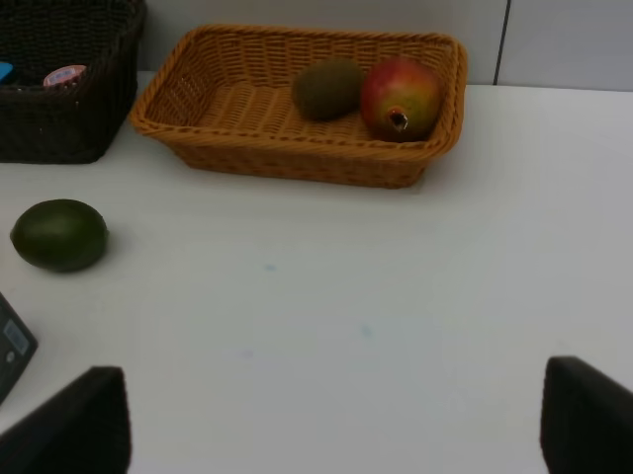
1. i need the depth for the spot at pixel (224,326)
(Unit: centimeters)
46.4 centimeters
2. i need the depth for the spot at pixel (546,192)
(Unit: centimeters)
53.6 centimeters
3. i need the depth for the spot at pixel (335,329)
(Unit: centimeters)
45.3 centimeters
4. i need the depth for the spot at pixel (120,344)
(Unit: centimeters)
46.1 centimeters
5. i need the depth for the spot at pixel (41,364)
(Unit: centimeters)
45.3 centimeters
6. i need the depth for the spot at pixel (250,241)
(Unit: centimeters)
52.5 centimeters
